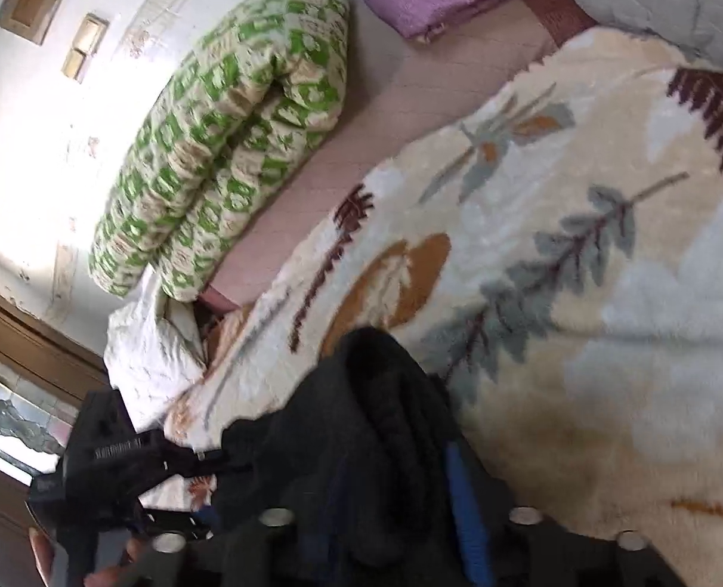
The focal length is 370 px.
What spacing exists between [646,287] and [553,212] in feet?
0.27

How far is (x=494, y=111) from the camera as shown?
32.9cm

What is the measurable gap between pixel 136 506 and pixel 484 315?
0.874 feet

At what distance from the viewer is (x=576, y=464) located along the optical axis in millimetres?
110

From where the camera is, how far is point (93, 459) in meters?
0.16

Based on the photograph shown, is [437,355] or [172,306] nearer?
[437,355]

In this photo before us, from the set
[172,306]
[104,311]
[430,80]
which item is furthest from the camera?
[104,311]

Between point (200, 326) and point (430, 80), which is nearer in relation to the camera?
point (430, 80)

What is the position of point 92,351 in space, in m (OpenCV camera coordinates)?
(-1.077, 0.173, 1.158)

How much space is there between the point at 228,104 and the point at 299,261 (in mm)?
249

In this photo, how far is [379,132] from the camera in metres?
0.41

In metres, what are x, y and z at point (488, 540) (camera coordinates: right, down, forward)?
(0.026, 0.050, 0.060)

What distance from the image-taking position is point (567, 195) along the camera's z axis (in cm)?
18.9

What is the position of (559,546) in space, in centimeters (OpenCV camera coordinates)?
(4.0, 5.0, 5.3)

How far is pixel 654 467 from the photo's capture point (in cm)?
8.4

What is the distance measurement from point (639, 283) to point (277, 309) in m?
0.42

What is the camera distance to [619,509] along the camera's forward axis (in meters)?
0.09

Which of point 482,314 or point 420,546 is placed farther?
point 482,314

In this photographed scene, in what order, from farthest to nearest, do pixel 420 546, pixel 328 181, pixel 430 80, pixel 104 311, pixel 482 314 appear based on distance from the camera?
pixel 104 311, pixel 328 181, pixel 430 80, pixel 482 314, pixel 420 546

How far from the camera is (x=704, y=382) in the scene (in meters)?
0.08

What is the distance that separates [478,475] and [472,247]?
0.17 metres

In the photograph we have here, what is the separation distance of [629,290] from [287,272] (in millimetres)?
457

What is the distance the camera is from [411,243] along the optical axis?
30.0cm
